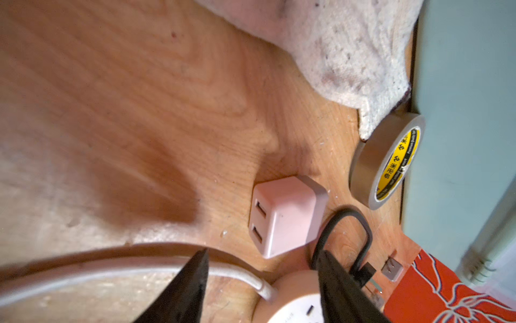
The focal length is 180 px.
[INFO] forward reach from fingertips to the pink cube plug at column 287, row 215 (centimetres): 1.9
